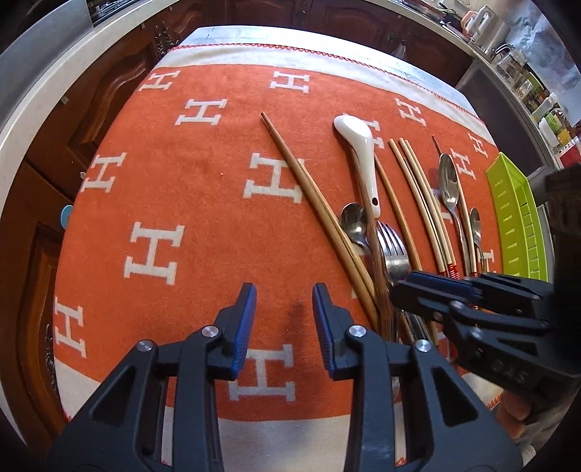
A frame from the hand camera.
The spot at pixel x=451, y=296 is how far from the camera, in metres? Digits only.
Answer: 0.100
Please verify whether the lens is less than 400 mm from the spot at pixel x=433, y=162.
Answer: yes
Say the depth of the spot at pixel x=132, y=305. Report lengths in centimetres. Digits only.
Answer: 13.2
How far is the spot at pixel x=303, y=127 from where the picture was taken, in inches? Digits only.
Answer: 8.2
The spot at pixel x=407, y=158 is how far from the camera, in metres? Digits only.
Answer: 0.216
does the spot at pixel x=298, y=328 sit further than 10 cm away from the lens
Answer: yes
